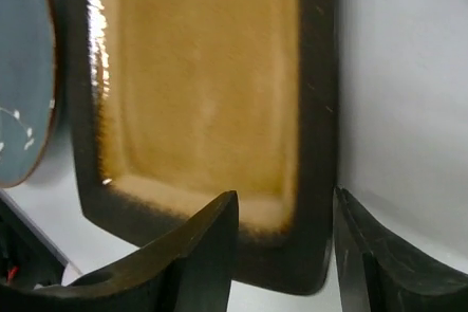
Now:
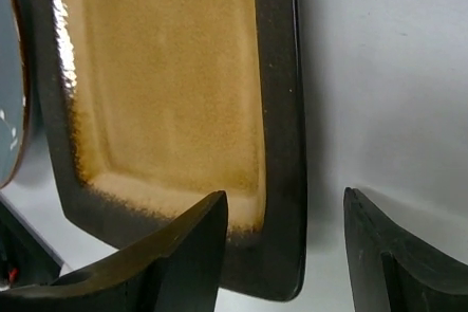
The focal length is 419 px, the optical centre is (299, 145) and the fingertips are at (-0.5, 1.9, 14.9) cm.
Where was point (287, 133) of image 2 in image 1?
[322, 148]
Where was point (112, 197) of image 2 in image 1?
[134, 198]
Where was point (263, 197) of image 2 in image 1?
[291, 202]
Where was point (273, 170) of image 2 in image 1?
[305, 179]
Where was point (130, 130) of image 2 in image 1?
[157, 136]
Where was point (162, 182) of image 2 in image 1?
[187, 186]
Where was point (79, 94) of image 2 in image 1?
[107, 100]
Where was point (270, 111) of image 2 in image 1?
[306, 126]
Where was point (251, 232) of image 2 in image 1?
[279, 234]
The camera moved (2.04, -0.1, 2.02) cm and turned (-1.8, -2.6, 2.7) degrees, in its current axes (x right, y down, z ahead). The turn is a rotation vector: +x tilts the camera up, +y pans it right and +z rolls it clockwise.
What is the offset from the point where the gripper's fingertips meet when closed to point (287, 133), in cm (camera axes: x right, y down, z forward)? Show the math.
Same point in image 1: (322, 148)
Lens distortion: small
Corrected for the turn = (322, 148) rotated by (1.8, 2.6, -2.7) degrees = (341, 133)
Disparity in x = 341 − 287 = 54 px
Pixels from centre = 341 − 299 = 42 px
Depth = (focal length × move right − pixels from centre × move ahead) ÷ disparity = (419 × 2.04 − 42 × 2.02) ÷ 54 = (854.76 − 84.84) ÷ 54 = 769.92 ÷ 54 = 14.3 cm
Right of the camera = (x − centre x) × depth ÷ focal length = (287 − 299) × 14.3 ÷ 419 = -0.4 cm
Down from the camera = (y − centre y) × depth ÷ focal length = (133 − 145) × 14.3 ÷ 419 = -0.4 cm
Offset = (right, down, depth) − fingertips = (-0.4, -0.4, 14.3) − (-0.5, 1.9, 14.9) = (0.1, -2.3, -0.6) cm
If I closed now, would that point be between the fingertips? no
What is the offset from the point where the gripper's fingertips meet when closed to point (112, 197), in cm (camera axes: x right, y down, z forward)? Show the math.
Same point in image 1: (134, 198)
Lens distortion: small
Corrected for the turn = (134, 198) rotated by (1.8, 2.6, -2.7) degrees = (158, 191)
Disparity in x = 158 − 112 = 46 px
Pixels from centre = 158 − 299 = -141 px
Depth = (focal length × move right − pixels from centre × move ahead) ÷ disparity = (419 × 2.04 − (-141) × 2.02) ÷ 46 = (854.76 − (-284.82)) ÷ 46 = 1139.58 ÷ 46 = 24.8 cm
Right of the camera = (x − centre x) × depth ÷ focal length = (112 − 299) × 24.8 ÷ 419 = -11.1 cm
Down from the camera = (y − centre y) × depth ÷ focal length = (197 − 145) × 24.8 ÷ 419 = 3.1 cm
Offset = (right, down, depth) − fingertips = (-11.1, 3.1, 24.8) − (-0.5, 1.9, 14.9) = (-10.6, 1.2, 9.9) cm
If I closed now, would that point be between the fingertips? no
